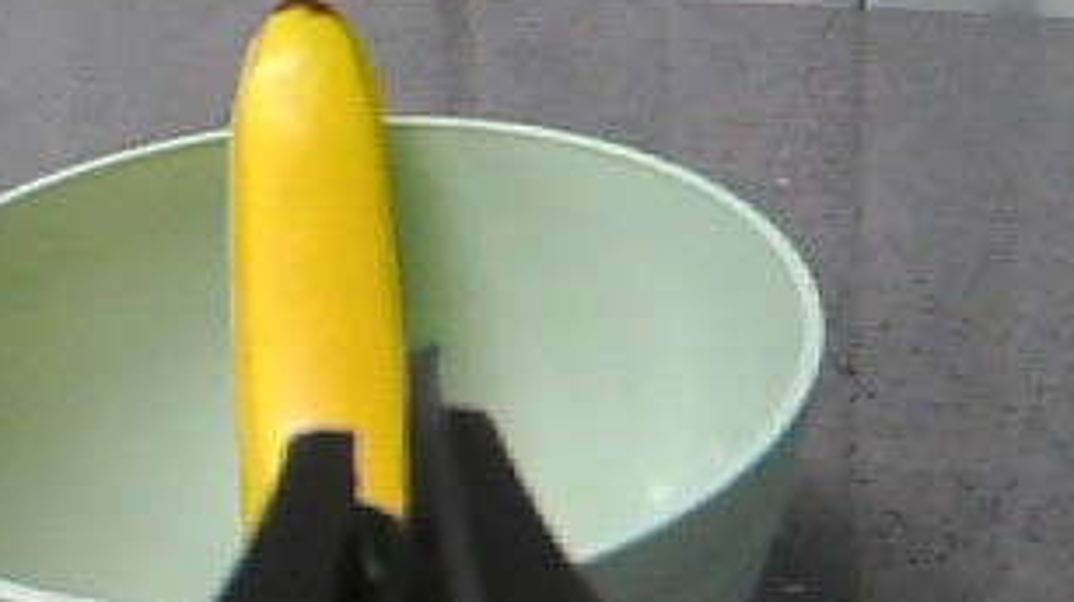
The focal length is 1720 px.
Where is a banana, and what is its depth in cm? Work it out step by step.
Location: (309, 166)
Edge pixels: (230, 269), (398, 262)
Apparent size = sqrt((398 - 230)^2 + (269 - 262)^2) = 168 px
Actual size ≈ 3.9 cm
Depth = focal length * actual size / apparent size = 1720 * 3.9 / 168 = 39.9 cm
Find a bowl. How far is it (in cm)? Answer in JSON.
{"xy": [12, 393], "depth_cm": 40.3}
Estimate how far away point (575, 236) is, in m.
0.418
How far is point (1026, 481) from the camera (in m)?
0.443
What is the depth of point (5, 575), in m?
0.374
